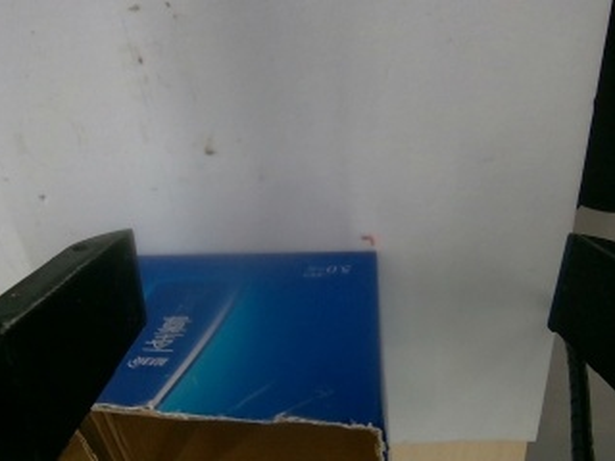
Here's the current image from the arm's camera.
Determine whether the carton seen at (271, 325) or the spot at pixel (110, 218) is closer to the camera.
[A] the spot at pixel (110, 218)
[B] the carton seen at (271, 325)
[B]
